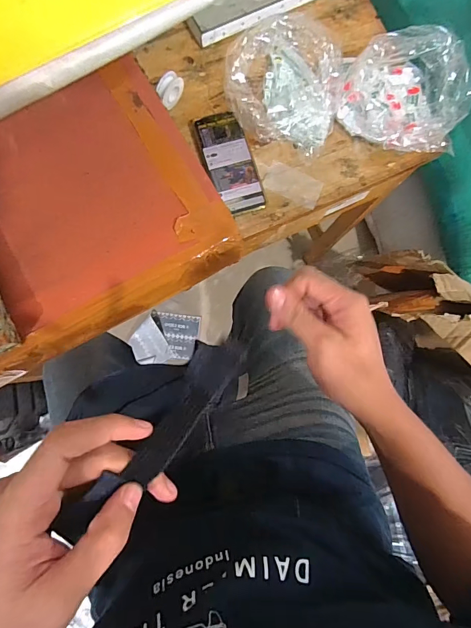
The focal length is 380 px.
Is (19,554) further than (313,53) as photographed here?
No

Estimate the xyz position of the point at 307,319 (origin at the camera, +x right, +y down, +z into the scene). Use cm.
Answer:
(6.0, 0.4, 31.4)

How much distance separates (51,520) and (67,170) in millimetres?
378

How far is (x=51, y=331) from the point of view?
0.414m

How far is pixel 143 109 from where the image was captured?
0.460 m

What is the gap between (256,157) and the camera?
60.2cm

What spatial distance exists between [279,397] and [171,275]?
0.232 meters

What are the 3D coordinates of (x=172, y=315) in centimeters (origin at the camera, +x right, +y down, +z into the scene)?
(-21.5, 0.4, 128.5)

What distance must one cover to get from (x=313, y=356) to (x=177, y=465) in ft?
0.804

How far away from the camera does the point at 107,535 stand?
0.674 ft

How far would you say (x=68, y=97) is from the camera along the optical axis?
45.0 cm

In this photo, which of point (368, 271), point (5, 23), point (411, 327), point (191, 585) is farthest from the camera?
point (411, 327)

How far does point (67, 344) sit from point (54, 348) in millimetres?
15

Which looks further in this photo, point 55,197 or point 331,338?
point 55,197

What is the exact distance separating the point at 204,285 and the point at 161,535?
97.4 cm

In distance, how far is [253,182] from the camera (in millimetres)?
590

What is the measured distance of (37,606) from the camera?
0.194 metres

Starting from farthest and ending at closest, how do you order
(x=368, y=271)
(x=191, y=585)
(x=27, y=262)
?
(x=368, y=271), (x=27, y=262), (x=191, y=585)

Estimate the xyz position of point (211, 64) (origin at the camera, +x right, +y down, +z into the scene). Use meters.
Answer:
(-0.039, -0.406, 0.617)

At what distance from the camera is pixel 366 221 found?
4.343 ft

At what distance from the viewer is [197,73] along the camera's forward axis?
0.612 metres

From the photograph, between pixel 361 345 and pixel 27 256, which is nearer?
pixel 361 345

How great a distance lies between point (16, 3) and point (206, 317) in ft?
3.759
